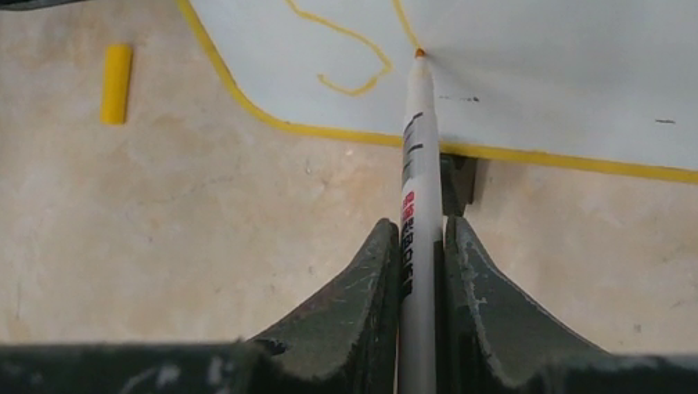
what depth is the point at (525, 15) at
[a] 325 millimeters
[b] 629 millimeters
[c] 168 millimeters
c
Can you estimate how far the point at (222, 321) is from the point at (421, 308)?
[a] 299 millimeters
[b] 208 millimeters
b
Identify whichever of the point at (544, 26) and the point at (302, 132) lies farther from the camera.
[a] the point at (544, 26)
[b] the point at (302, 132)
b
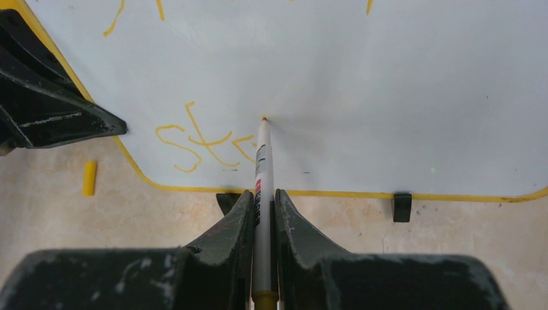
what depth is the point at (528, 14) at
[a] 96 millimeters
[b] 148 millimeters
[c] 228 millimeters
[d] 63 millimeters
b
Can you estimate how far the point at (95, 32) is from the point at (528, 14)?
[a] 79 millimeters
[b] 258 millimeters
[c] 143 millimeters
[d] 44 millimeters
b
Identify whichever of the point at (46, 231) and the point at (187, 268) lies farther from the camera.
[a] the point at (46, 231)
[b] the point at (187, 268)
a
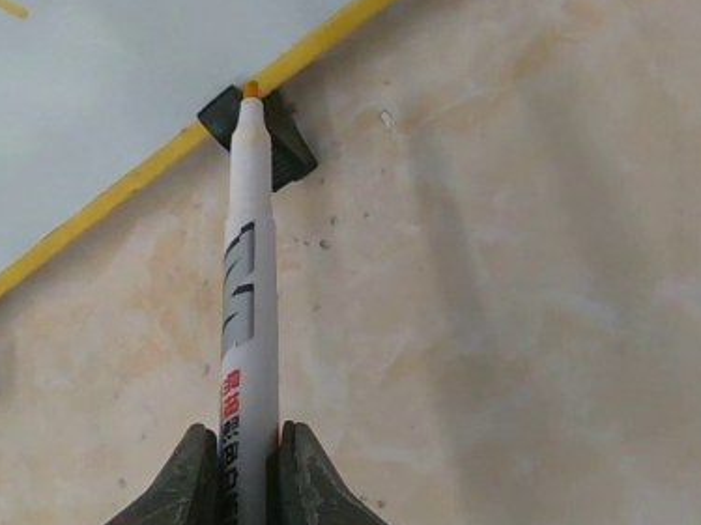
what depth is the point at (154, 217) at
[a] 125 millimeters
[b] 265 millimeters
b
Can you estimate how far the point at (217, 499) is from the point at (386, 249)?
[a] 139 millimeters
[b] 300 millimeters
a
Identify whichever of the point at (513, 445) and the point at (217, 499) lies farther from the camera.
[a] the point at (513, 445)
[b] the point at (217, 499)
a
